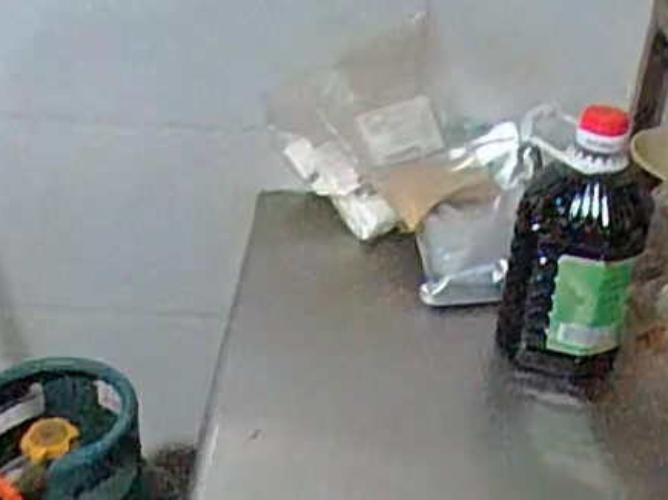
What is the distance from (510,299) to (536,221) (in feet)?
0.439

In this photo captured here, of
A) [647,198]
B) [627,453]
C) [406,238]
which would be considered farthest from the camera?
[406,238]

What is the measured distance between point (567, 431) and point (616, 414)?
55mm

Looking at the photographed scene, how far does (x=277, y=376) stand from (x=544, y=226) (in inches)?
18.49

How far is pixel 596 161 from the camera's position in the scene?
0.849 metres

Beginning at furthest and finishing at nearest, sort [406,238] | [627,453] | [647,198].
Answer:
[406,238]
[627,453]
[647,198]

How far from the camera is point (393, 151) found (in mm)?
1160

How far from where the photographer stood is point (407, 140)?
3.805 ft

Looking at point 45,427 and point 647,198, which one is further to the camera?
point 45,427

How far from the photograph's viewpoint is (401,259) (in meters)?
1.145

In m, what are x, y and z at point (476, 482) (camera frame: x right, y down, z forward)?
(0.162, 0.263, 1.043)

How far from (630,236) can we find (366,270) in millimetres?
358

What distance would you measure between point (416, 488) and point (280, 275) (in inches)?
12.50

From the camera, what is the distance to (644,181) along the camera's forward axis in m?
0.874

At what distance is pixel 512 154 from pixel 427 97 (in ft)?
0.438

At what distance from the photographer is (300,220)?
1.146 meters

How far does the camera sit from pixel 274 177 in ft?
4.188

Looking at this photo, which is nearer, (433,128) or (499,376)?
(499,376)

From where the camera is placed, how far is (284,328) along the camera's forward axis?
47.67 inches

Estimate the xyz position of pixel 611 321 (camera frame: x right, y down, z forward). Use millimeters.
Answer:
(277, 71, 915)

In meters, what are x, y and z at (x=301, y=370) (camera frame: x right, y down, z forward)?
(-0.043, 0.159, 1.226)

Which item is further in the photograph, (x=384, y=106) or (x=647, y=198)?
(x=384, y=106)

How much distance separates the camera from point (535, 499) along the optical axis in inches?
40.05
